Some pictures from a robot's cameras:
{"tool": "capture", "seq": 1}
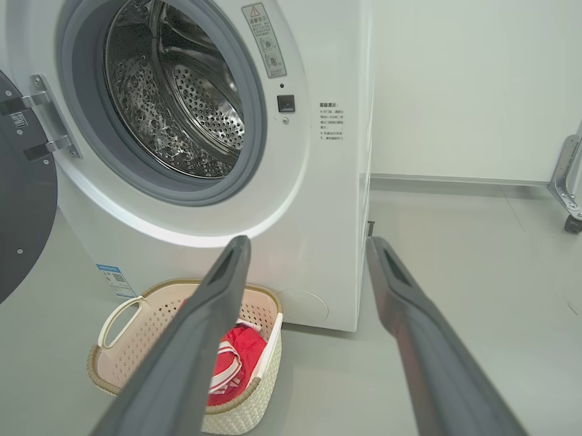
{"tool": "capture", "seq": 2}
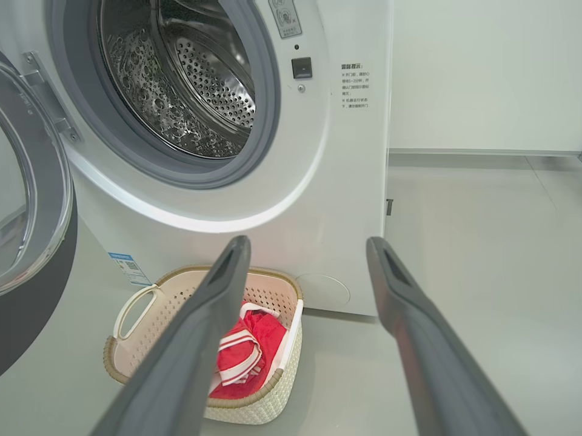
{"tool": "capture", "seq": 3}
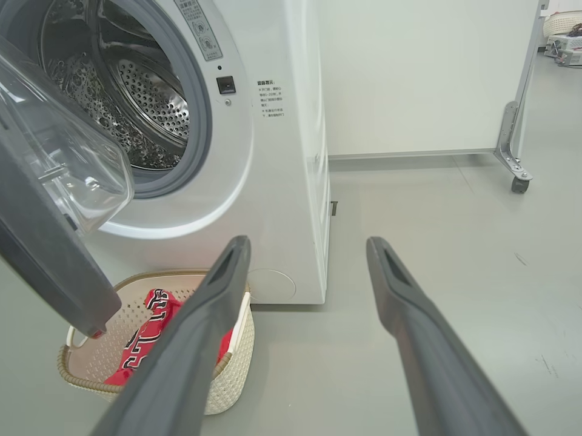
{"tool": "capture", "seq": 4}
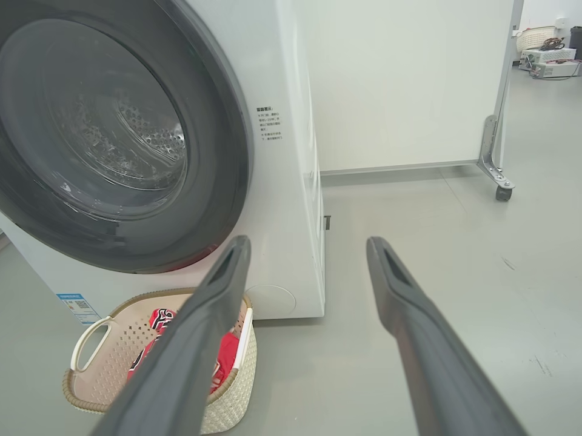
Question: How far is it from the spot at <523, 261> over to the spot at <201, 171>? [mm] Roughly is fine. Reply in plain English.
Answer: Taking depth into account, the spot at <523, 261> and the spot at <201, 171> are 725 mm apart.

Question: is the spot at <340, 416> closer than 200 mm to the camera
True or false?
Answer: False.

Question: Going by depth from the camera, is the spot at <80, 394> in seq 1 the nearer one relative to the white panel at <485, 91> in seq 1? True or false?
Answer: True.

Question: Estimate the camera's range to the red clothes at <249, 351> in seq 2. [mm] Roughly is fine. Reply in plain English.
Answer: From where the picture was taken, the red clothes at <249, 351> in seq 2 is about 425 mm away.

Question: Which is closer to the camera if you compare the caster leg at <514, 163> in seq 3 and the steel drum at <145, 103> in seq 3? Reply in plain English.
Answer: Between the caster leg at <514, 163> in seq 3 and the steel drum at <145, 103> in seq 3, the one that comes first in depth is the steel drum.

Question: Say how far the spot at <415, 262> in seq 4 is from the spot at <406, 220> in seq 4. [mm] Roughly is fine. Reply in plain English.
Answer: The distance separating the spot at <415, 262> in seq 4 and the spot at <406, 220> in seq 4 is roughly 191 mm.

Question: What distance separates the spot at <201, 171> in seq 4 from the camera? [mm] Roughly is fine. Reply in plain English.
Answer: Seen from the camera, the spot at <201, 171> in seq 4 lies at a depth of 408 mm.

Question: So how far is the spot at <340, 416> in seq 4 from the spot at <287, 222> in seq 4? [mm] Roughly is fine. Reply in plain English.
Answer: The straight-line distance between the spot at <340, 416> in seq 4 and the spot at <287, 222> in seq 4 is 322 mm.

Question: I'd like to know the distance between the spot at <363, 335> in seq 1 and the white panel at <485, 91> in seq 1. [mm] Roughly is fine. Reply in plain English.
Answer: The white panel at <485, 91> in seq 1 lies at a distance from the spot at <363, 335> in seq 1 of about 712 mm.

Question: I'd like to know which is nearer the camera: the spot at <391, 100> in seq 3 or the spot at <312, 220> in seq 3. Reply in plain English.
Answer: Of the two, the spot at <391, 100> in seq 3 and the spot at <312, 220> in seq 3, the one nearest the camera is the spot at <312, 220> in seq 3.

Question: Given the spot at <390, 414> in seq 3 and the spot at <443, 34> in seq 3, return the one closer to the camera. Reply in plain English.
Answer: The spot at <390, 414> in seq 3 and the spot at <443, 34> in seq 3 differ in depth, and the closer of them is the spot at <390, 414> in seq 3.

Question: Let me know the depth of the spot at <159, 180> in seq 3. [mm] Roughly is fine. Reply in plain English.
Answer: Measured from the camera, the spot at <159, 180> in seq 3 is 474 mm away.

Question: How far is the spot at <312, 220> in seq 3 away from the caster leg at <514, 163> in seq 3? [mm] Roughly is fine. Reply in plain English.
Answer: From the spot at <312, 220> in seq 3 to the caster leg at <514, 163> in seq 3 it is 768 mm.

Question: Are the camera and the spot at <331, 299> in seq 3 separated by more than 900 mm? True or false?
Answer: False.

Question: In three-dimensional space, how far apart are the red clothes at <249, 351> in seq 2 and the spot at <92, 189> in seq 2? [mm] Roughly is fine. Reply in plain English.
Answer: The distance of the red clothes at <249, 351> in seq 2 from the spot at <92, 189> in seq 2 is about 377 mm.

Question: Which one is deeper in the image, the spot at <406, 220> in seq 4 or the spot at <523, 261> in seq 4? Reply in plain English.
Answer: Checking the spot at <523, 261> in seq 4 against the spot at <406, 220> in seq 4, the farther from the camera turns out to be the spot at <406, 220> in seq 4.

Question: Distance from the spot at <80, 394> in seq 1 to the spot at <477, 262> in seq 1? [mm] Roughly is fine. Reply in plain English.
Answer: A straight line from the spot at <477, 262> in seq 1 to the spot at <80, 394> in seq 1 would be 896 mm long.

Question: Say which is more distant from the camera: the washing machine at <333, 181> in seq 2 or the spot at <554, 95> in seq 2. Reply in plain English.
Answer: From the camera's viewpoint, the farther of the washing machine at <333, 181> in seq 2 and the spot at <554, 95> in seq 2 is the spot at <554, 95> in seq 2.

